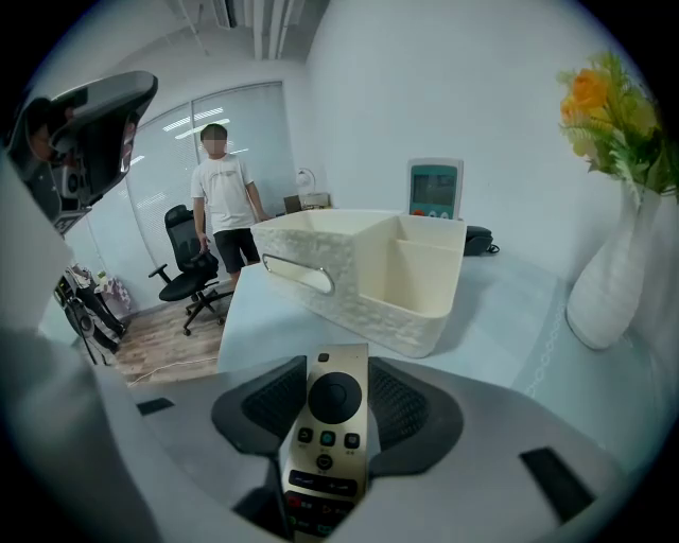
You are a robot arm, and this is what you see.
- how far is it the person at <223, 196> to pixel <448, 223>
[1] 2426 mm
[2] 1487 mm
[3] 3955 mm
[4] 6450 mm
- 2
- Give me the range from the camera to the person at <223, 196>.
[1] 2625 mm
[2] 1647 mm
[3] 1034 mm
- 3
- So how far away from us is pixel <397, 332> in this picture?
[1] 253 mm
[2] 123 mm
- 2
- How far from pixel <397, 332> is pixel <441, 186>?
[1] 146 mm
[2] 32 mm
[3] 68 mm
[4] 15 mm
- 1
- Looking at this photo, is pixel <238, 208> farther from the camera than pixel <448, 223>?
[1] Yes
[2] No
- 1
